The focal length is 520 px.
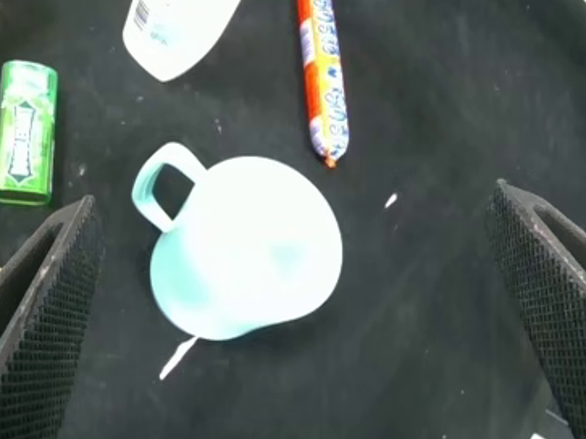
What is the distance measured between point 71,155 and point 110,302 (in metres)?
0.091

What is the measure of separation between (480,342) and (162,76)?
0.986ft

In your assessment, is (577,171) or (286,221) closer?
(286,221)

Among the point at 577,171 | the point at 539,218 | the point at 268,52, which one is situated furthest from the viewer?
the point at 577,171

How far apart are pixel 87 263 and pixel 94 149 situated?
22.5 centimetres

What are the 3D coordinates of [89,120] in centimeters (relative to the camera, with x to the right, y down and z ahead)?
(-12.6, -6.1, 31.3)

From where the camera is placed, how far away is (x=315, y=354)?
32.9cm

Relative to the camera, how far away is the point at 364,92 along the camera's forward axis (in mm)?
440

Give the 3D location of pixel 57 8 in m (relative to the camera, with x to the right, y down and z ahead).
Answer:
(-0.154, -0.138, 0.330)

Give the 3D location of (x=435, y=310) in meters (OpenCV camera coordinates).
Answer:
(0.103, 0.067, 0.391)

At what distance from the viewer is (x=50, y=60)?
315mm

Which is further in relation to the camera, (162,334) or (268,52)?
(268,52)

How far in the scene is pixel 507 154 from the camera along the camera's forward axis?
0.502 m

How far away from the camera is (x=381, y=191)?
0.409m

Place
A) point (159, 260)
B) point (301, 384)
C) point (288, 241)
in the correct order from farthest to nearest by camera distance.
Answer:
point (301, 384) → point (159, 260) → point (288, 241)

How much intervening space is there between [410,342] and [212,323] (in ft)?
0.537

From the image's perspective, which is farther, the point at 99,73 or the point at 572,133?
the point at 572,133

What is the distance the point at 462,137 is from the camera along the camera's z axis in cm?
47.9

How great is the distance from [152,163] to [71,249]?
15.5 centimetres

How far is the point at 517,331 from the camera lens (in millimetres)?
424

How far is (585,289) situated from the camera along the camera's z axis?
0.092 metres

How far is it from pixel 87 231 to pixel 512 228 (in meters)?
0.088

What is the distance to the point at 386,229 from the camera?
396mm
